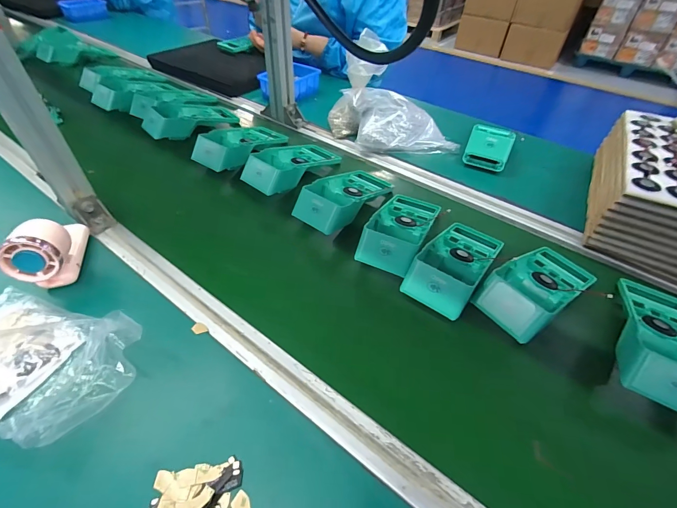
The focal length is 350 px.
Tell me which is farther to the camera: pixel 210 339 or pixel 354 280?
pixel 354 280

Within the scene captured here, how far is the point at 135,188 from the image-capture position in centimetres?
61.5

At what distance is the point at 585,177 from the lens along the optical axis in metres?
0.686

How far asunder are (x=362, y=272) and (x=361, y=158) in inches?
12.12

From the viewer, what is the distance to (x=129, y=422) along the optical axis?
33.3 cm

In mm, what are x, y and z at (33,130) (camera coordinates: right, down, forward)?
(-383, -154, 436)

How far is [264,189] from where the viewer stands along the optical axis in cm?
57.1

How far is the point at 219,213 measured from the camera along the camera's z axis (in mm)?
587

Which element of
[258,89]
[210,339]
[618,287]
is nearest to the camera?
[210,339]

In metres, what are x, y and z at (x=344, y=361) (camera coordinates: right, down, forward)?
(0.006, 0.126, 0.405)

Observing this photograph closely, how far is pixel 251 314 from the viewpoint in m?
0.427

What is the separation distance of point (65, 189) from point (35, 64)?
30.58 inches

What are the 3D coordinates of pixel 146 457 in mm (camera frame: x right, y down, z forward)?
(-174, 184, 315)

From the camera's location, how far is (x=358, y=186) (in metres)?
0.598

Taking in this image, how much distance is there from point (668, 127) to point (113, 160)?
99.8 cm

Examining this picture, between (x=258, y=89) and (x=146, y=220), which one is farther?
(x=258, y=89)

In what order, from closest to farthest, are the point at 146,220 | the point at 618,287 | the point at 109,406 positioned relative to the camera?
the point at 109,406 < the point at 618,287 < the point at 146,220

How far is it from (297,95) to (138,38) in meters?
1.171

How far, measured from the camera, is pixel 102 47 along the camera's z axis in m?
1.059

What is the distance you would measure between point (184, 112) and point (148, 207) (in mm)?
279

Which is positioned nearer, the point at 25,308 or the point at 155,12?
the point at 25,308

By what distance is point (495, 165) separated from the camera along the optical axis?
0.660 metres

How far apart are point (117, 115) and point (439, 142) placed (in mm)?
730
